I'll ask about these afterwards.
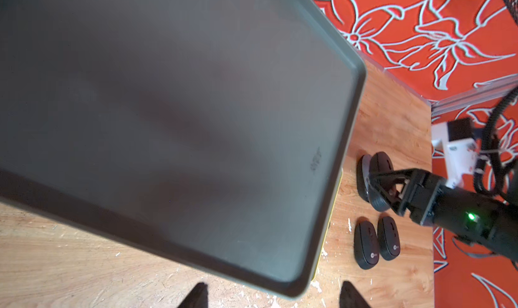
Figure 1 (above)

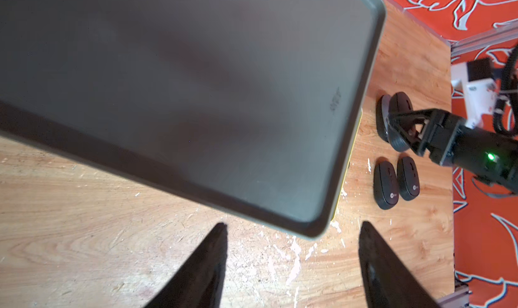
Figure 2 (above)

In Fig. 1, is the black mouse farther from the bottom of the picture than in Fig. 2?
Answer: no
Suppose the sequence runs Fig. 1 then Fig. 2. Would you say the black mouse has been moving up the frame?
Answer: yes
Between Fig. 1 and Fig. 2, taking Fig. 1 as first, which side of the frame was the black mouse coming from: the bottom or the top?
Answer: the bottom
